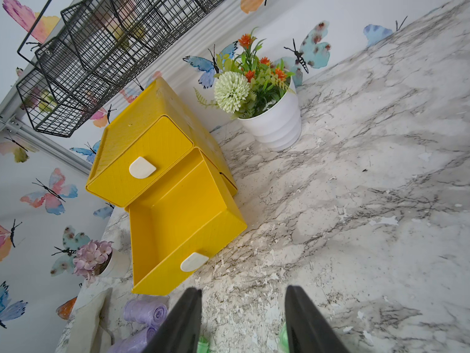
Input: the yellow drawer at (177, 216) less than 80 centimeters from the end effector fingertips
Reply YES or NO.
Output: YES
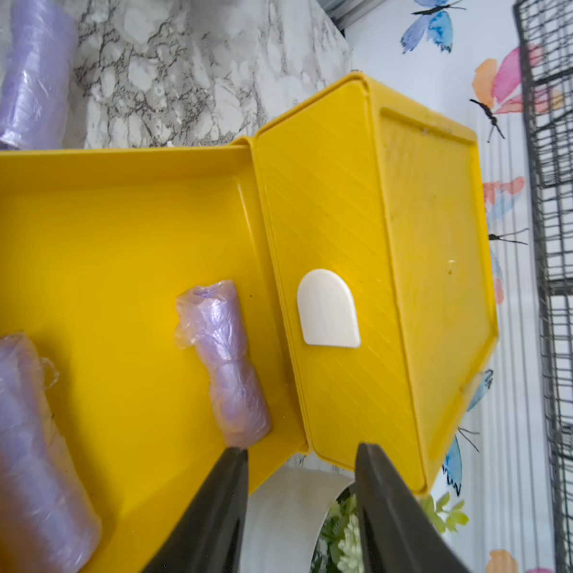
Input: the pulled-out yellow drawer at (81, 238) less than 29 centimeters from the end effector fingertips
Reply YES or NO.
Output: YES
